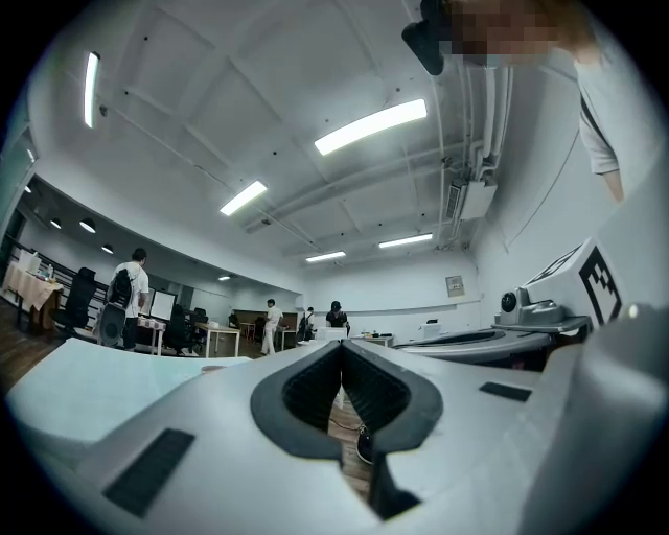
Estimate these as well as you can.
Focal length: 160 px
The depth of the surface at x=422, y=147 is 196.4 cm.
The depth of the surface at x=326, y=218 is 373.6 cm.
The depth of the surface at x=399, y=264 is 458.3 cm.
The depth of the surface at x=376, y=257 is 474.1 cm.
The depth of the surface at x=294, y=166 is 251.8 cm.
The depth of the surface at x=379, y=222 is 373.2 cm.
